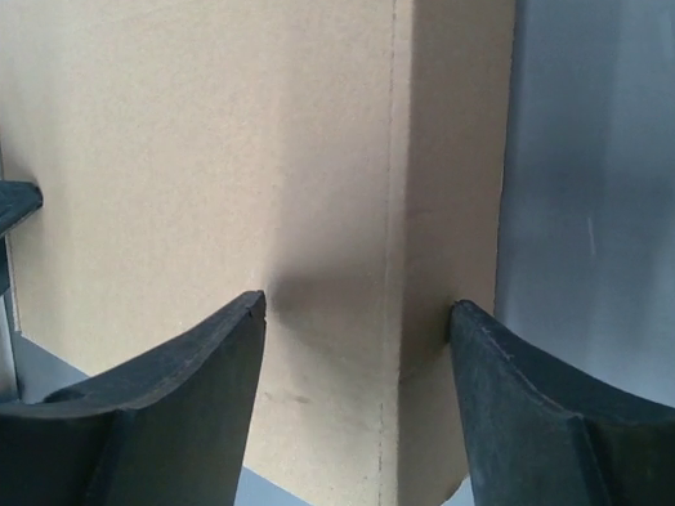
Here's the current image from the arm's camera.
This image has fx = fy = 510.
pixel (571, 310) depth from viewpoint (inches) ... 6.2
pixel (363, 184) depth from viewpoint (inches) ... 5.0
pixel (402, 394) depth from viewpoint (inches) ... 5.2
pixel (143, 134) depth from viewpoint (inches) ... 7.4
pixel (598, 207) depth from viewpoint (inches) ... 5.8
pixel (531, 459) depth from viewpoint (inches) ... 3.1
